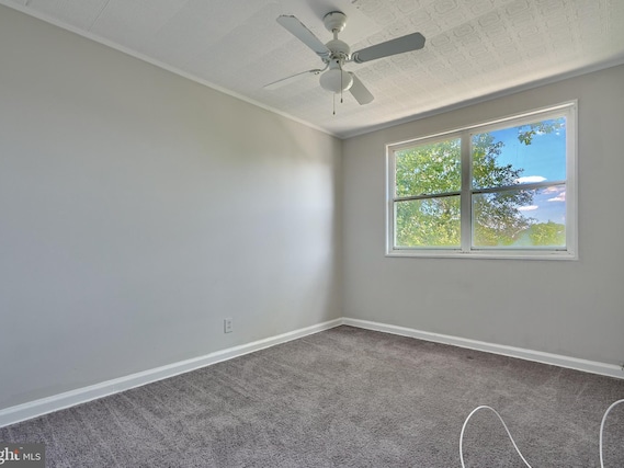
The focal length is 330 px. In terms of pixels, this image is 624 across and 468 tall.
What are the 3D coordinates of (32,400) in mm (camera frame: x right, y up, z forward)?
(-1693, -1011, 2053)

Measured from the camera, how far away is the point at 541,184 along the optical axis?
292 cm

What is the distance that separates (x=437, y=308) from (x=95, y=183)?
10.8 ft

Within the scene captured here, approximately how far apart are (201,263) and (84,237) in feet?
2.89

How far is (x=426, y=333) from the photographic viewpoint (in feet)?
11.8

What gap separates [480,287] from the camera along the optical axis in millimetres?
3231

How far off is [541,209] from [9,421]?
4.14 meters

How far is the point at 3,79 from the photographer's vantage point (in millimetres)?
2002

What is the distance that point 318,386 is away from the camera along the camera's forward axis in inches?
96.5

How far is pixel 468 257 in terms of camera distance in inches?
130

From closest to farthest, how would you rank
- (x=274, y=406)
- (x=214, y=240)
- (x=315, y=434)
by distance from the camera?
(x=315, y=434)
(x=274, y=406)
(x=214, y=240)

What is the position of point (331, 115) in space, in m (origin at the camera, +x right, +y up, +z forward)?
(0.22, 1.32, 3.68)

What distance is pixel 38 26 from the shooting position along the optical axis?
2120 millimetres

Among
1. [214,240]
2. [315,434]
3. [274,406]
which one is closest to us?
[315,434]

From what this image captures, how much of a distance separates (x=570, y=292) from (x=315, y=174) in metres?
2.78

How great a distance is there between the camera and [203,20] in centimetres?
214

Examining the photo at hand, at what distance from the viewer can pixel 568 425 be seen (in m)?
1.86

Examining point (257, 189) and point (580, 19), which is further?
point (257, 189)

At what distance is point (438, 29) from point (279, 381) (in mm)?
2748

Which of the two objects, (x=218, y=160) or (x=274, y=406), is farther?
(x=218, y=160)

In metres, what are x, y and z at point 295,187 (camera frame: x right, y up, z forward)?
(-0.18, 0.52, 3.77)

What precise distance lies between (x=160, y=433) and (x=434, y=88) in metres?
3.34

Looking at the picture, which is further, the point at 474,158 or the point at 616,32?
the point at 474,158
